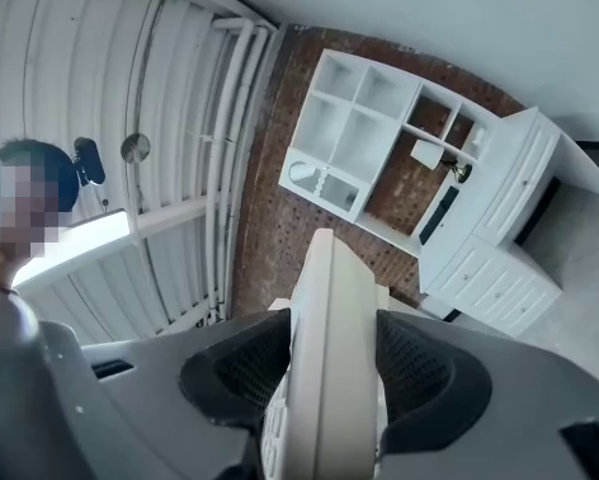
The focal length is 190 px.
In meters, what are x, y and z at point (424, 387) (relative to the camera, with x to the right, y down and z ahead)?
(0.044, 0.058, 0.054)

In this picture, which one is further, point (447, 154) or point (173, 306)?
point (173, 306)

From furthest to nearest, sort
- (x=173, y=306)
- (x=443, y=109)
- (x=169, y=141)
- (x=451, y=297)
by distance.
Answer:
(x=173, y=306) > (x=169, y=141) > (x=443, y=109) > (x=451, y=297)

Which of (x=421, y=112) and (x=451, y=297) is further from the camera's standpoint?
(x=421, y=112)

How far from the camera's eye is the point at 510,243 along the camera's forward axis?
23.88 inches

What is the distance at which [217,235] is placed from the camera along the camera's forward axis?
2214 mm

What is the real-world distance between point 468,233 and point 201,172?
2.340m

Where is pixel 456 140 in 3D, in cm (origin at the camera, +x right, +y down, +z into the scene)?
(107.0, -68.1, 95.0)

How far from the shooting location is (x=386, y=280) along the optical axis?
5.539ft

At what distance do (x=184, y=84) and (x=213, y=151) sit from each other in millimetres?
644

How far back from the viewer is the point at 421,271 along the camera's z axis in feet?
3.320

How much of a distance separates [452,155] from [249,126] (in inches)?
68.48

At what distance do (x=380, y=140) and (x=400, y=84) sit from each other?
412 millimetres

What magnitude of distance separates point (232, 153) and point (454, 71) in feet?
6.311

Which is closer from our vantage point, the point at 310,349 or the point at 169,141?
the point at 310,349

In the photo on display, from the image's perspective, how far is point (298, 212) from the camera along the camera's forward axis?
1.875 metres

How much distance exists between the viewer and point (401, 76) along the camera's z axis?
0.772 m

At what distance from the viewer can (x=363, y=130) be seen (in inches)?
47.55

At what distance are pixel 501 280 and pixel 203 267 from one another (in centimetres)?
332.2

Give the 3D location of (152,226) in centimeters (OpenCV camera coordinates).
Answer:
(-134.6, -9.3, 159.1)

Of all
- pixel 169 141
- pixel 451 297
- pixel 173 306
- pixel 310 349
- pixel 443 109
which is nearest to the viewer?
pixel 310 349

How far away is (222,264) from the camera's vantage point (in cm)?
252.9

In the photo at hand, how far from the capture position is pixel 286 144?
1640mm
